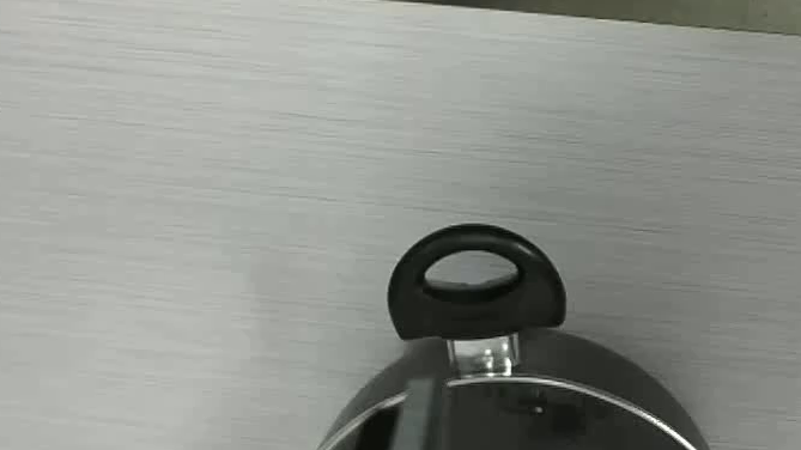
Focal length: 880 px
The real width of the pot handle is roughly 5.5 centimetres.
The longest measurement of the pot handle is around 7.9 centimetres.
